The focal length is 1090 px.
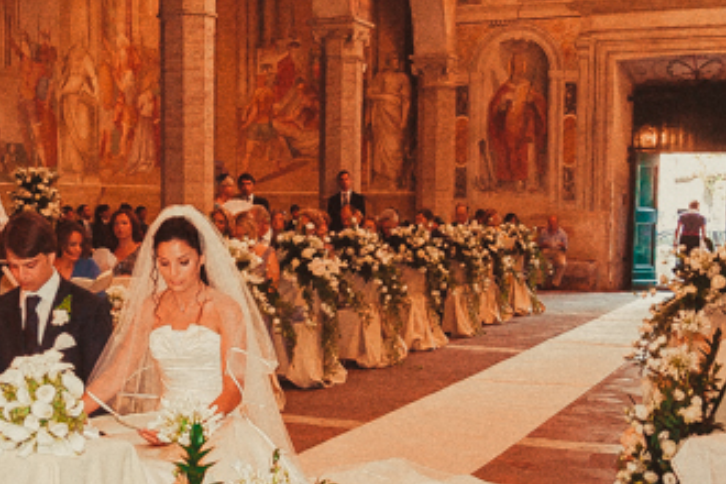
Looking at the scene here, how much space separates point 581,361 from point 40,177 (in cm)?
622

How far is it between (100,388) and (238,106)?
18.7m

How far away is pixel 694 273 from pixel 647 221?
16.5m

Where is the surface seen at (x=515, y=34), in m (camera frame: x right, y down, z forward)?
(2.92, -4.01, 22.18)

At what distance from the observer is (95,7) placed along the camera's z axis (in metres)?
19.6

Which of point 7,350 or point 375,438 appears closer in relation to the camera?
point 7,350

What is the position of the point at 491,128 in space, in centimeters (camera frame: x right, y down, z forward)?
(251, -222, 2244)

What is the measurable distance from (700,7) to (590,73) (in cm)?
219

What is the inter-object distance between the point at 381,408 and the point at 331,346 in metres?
1.42

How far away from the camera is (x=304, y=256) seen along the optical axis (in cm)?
1016

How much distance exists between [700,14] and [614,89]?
194 centimetres

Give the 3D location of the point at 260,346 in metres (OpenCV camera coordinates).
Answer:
(-0.46, 0.47, 4.81)

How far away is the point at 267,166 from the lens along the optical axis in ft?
74.3

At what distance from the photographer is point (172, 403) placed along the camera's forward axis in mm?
3042

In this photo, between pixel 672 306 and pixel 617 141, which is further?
pixel 617 141

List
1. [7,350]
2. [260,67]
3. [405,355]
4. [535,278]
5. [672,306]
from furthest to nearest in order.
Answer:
[260,67] → [535,278] → [405,355] → [672,306] → [7,350]

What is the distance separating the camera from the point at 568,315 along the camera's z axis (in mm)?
17422

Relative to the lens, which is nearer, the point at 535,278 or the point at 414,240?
the point at 414,240

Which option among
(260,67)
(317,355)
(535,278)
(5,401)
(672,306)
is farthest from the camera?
(260,67)

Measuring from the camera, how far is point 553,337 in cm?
1441

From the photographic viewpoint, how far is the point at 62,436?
2.85 metres

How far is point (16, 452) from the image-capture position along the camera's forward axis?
9.43 ft

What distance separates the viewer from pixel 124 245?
32.9ft
